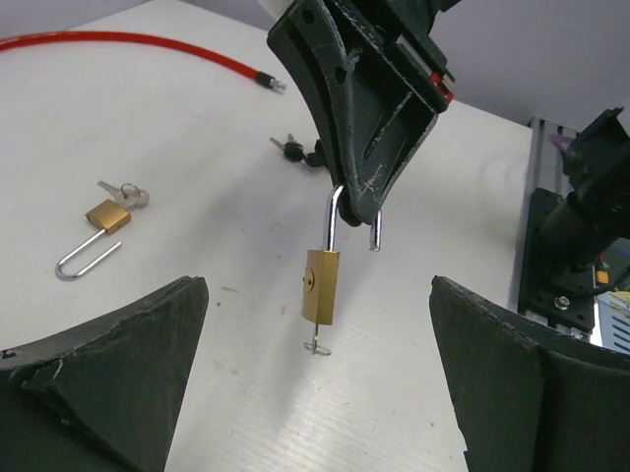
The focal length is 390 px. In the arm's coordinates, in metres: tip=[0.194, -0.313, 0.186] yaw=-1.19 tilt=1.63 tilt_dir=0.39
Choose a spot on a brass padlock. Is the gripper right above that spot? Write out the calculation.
Brass padlock: pixel (322, 261)
Spot straight below the gripper: (281, 425)
Error right in the image ≈ 0.008 m
Error up in the image ≈ 0.043 m
Image right, in the arm's axes = (cos(yaw), sin(yaw)) = (cos(-1.19), sin(-1.19)) = (0.372, -0.928)
Image up, in the arm's axes = (-sin(yaw), cos(yaw)) = (0.928, 0.372)
Move = error right · image right + error up · image up = 0.008 · (0.372, -0.928) + 0.043 · (0.928, 0.372) = (0.043, 0.009) m
New position = tip + move = (0.194, -0.313) + (0.043, 0.009) = (0.237, -0.304) m
Length of the move = √(0.043² + 0.009²) = 0.044 m
Lined up (within 0.02 m)? 0.044 ≥ 0.02, so no
